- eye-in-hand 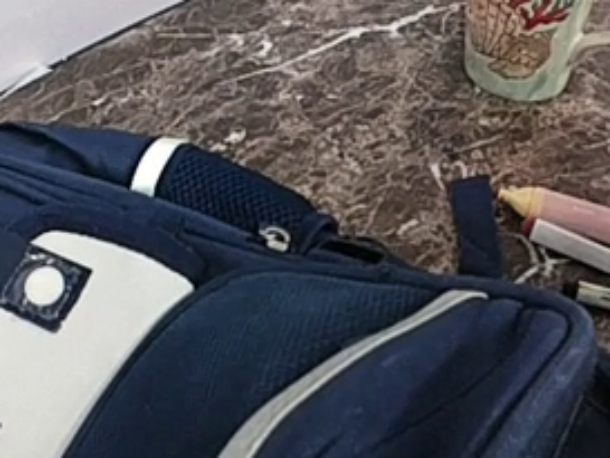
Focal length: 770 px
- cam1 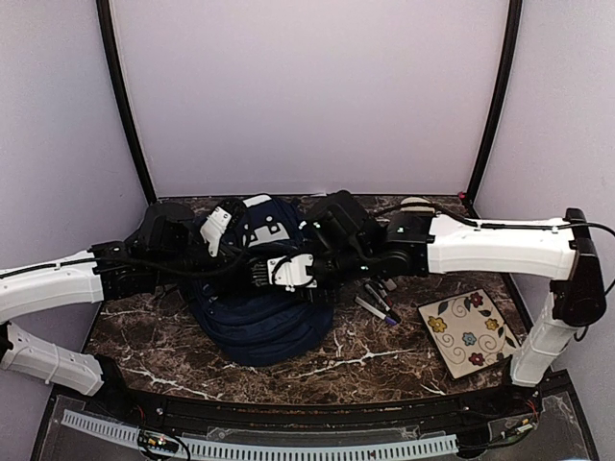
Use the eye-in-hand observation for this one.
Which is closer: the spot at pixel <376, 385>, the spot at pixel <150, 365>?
The spot at pixel <376, 385>.

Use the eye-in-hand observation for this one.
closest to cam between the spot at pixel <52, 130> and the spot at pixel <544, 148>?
The spot at pixel <52, 130>.

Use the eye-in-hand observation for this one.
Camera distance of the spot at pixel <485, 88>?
20.3 inches.

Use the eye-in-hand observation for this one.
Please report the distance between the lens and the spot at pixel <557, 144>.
18.9 inches.

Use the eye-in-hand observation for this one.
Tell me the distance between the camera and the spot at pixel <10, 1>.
21.3 inches.

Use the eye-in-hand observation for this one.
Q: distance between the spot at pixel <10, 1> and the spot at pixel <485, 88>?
14.0 inches.

